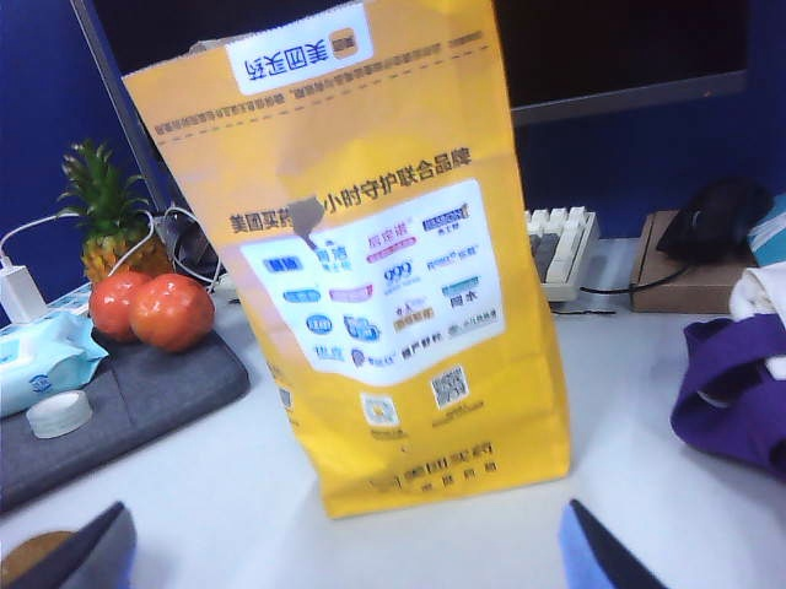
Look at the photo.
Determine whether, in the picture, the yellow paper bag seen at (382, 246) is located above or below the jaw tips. Above.
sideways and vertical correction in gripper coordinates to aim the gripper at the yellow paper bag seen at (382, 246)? 0.002 m to the left, 0.029 m down.
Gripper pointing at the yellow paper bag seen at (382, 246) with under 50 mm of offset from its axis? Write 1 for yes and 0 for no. 1
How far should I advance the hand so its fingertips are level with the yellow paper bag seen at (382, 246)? 0.159 m.
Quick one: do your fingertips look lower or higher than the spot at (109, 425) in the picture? Lower.
